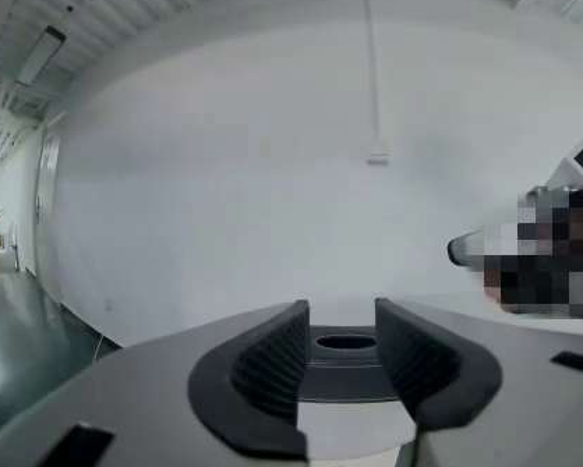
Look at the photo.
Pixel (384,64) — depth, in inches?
27.0 inches
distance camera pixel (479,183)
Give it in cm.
61.7 centimeters
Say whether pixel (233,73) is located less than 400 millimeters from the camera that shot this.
no
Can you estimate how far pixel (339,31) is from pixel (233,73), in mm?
586 millimeters
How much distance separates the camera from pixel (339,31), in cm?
72.8 centimeters
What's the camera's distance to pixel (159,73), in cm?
109.6 centimeters
